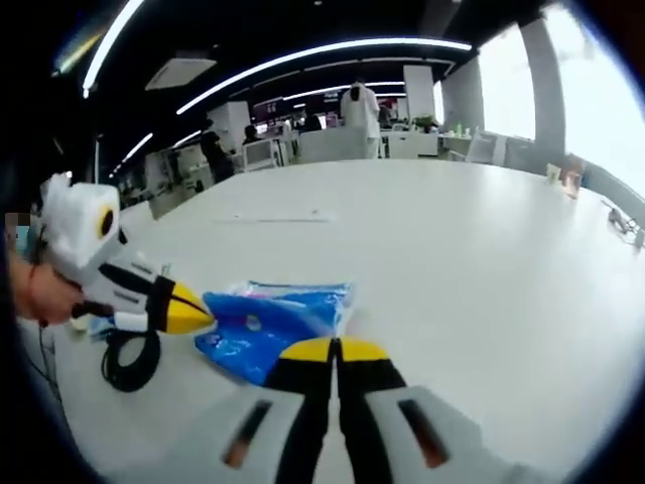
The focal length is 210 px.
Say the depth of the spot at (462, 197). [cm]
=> 39.3 centimeters
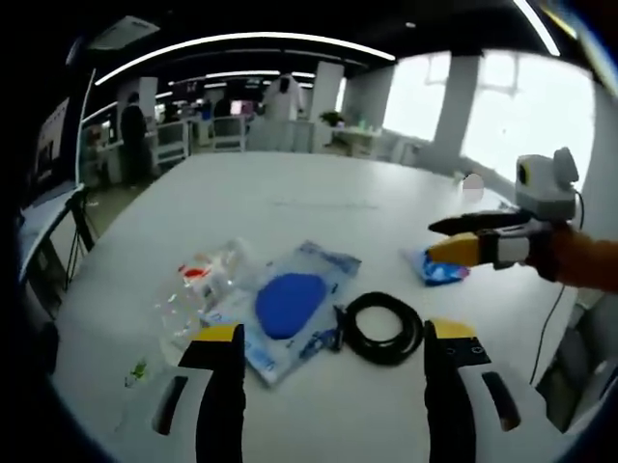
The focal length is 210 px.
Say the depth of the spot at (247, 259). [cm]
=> 29.4 centimeters
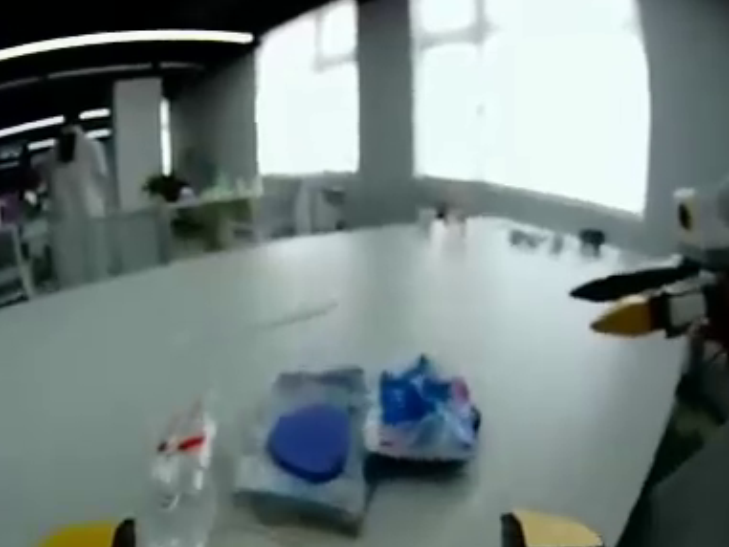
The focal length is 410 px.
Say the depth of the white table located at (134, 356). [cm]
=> 52.9 centimeters
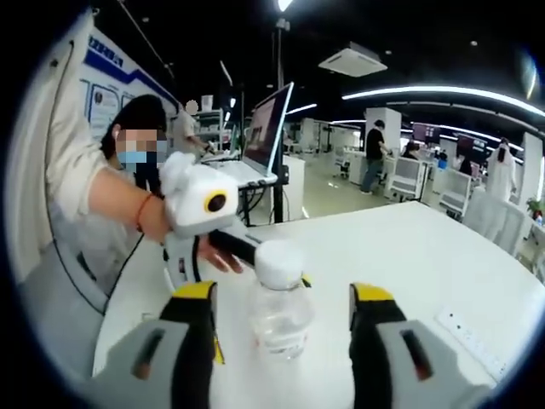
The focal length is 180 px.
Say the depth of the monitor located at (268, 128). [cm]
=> 45.1 centimeters
